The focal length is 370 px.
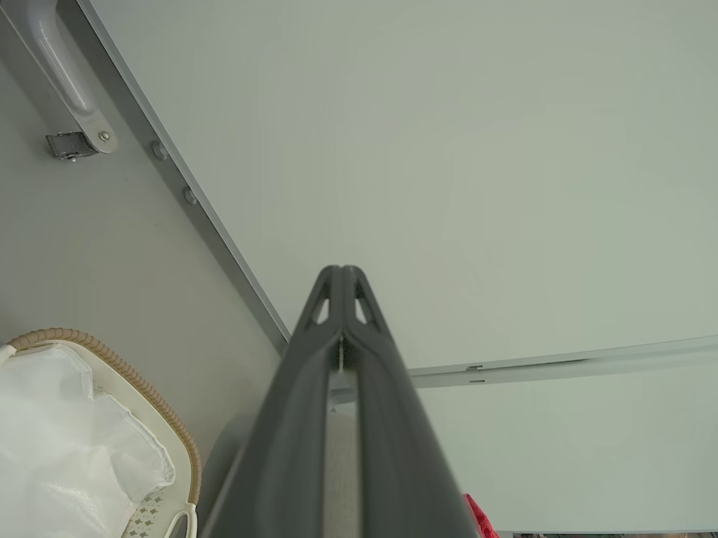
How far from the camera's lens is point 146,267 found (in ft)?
1.992

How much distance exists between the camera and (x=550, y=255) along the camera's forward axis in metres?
0.665

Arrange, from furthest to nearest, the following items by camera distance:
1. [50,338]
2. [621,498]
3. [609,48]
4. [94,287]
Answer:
1. [621,498]
2. [94,287]
3. [609,48]
4. [50,338]

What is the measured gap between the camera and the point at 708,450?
3.196ft

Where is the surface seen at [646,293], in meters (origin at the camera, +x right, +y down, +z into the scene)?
(0.518, 0.043, 0.683)

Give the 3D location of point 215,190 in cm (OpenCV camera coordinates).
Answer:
(-26.6, -14.8, 65.8)

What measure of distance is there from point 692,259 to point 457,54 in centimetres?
51.5

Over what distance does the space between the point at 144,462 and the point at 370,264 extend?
19.01 inches

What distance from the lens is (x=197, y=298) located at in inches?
28.12

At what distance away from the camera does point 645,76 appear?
0.466m

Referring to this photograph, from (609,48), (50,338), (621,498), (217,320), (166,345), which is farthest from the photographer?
(621,498)

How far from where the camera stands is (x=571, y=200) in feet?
1.936

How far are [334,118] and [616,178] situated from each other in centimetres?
43.2

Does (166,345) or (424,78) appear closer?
(424,78)

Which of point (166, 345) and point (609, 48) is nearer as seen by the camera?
point (609, 48)

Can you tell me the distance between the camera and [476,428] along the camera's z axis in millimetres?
1015

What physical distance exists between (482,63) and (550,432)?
91.5cm

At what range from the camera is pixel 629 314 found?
2.379ft

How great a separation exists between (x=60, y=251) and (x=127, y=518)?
0.362 metres

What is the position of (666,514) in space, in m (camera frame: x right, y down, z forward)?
(0.993, 0.797, 1.213)

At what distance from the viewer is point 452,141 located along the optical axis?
1.840ft

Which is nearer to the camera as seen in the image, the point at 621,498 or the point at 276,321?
the point at 276,321

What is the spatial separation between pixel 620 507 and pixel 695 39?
1373mm
